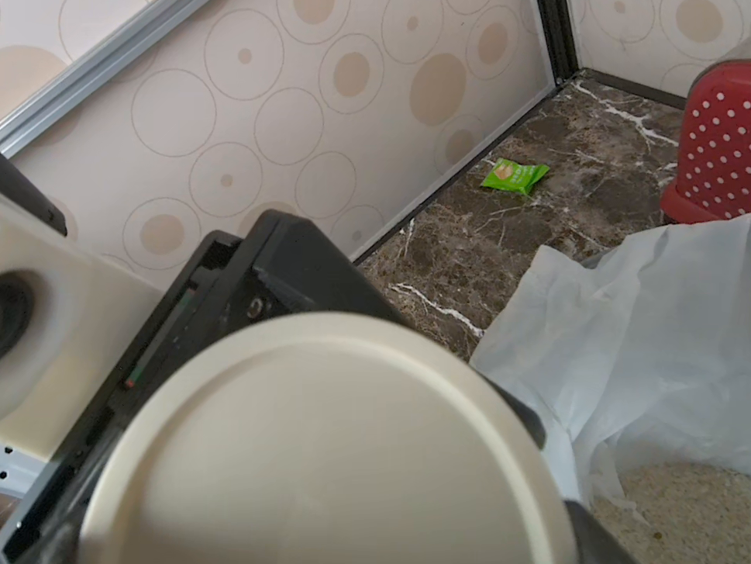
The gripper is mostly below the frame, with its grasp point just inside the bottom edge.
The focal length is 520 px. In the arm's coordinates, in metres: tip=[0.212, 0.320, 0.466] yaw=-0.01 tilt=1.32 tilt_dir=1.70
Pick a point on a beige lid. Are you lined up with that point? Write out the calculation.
Beige lid: pixel (329, 541)
Where the gripper would land if it went straight down: (328, 534)
Error right in the image ≈ 0.004 m
Error up in the image ≈ -0.004 m
Image right, in the arm's axes = (cos(yaw), sin(yaw)) = (cos(-0.01), sin(-0.01)) = (1.000, -0.010)
Image up, in the arm's axes = (-sin(yaw), cos(yaw)) = (0.010, 1.000)
Move = error right × image right + error up × image up = 0.004 × (1.000, -0.010) + (-0.004) × (0.010, 1.000) = (0.004, -0.004) m
Goal = tip + move = (0.212, 0.320) + (0.004, -0.004) = (0.216, 0.316) m
Length of the move = √(0.004² + (-0.004)²) = 0.006 m
Lined up (within 0.02 m)? 0.006 < 0.02, so yes
